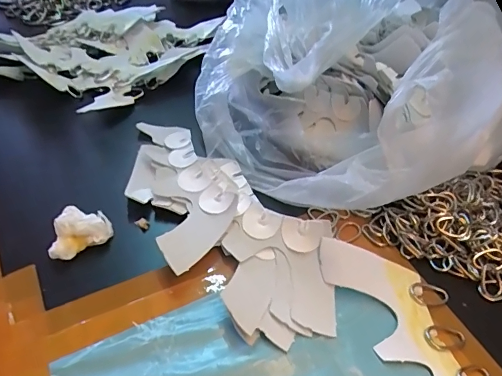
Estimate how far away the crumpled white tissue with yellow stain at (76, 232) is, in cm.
34.9
